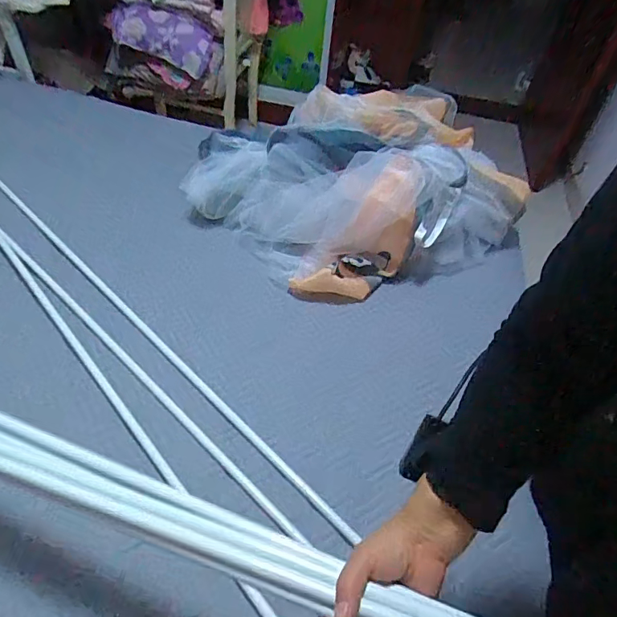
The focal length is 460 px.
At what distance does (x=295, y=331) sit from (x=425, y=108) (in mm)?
607

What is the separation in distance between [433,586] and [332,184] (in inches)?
31.13

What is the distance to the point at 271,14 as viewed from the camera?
6.802 ft

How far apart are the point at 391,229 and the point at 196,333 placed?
453mm

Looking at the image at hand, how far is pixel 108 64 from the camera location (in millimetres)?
1921

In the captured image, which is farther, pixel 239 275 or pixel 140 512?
pixel 239 275

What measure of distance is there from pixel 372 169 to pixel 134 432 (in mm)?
730

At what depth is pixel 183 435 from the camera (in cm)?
76.3

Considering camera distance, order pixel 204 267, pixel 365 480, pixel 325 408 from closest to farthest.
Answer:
pixel 365 480, pixel 325 408, pixel 204 267

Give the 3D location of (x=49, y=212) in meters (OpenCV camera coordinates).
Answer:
(-0.643, -0.238, 1.142)

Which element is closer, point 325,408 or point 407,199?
point 325,408

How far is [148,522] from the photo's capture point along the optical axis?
0.449 metres

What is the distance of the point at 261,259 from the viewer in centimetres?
105.8

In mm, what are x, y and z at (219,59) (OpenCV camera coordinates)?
(-379, -1065, 1966)

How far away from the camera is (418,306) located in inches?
40.42

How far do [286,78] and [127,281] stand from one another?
190.8 cm

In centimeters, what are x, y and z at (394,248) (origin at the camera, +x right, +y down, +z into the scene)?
(18.7, -12.9, 99.6)

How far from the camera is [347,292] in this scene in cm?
100.0

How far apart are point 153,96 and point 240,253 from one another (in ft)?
4.595

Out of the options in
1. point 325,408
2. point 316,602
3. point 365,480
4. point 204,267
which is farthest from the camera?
point 204,267

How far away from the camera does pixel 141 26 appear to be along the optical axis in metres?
1.770

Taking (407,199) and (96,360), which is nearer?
(96,360)

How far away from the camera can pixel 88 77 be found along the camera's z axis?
2006mm
